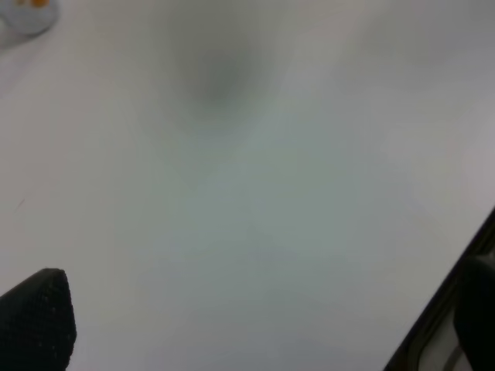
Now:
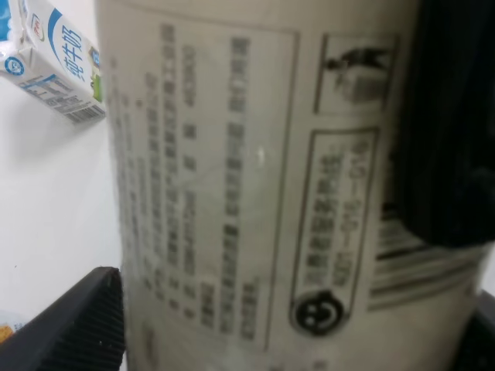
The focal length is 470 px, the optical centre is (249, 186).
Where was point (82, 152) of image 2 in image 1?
out of view
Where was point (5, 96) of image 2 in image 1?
out of view
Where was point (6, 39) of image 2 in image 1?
out of view
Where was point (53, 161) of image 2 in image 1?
out of view
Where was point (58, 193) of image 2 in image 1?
out of view
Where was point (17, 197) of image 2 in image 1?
out of view
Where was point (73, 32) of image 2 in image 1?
out of view
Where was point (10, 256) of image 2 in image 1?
out of view
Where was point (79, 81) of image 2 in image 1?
out of view
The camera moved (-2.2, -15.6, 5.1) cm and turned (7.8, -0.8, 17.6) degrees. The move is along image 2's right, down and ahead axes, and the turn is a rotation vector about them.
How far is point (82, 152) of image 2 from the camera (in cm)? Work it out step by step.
Match in image 1: out of view, so can't triangulate
Estimated depth ≈ 43.0 cm
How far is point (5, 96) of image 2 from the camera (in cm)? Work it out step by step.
Match in image 1: out of view, so can't triangulate
Estimated depth ≈ 47.3 cm
